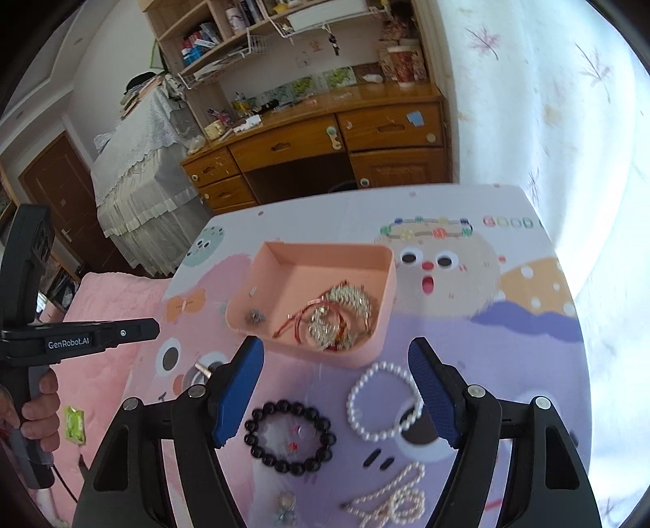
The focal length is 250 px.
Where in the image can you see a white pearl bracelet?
(382, 401)

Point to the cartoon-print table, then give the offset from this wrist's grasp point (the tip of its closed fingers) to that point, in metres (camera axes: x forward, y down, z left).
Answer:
(507,345), offset (0.071, 0.030, -0.170)

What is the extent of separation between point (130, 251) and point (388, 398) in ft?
7.768

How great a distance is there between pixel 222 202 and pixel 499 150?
1.229 m

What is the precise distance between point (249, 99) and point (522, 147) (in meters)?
1.461

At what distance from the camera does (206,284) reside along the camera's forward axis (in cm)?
39.7

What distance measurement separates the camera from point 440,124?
2.051ft

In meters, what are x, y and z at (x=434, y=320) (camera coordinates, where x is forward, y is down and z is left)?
(0.245, 0.043, -0.103)

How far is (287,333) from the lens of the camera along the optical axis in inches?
11.20

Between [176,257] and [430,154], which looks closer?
[430,154]

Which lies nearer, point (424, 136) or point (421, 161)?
point (424, 136)

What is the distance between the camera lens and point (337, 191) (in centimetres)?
129.9

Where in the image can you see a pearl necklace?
(389,499)

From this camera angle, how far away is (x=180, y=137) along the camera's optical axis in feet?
3.286

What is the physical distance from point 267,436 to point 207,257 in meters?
0.362

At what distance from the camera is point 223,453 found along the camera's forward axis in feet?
0.686

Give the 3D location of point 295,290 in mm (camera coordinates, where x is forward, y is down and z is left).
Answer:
(325, 15, 53)

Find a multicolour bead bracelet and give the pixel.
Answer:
(427, 229)

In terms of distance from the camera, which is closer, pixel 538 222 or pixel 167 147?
pixel 538 222

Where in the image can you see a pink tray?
[382, 284]

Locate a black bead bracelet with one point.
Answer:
(291, 430)

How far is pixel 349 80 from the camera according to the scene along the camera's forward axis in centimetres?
97.5

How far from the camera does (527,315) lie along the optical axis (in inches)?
8.23
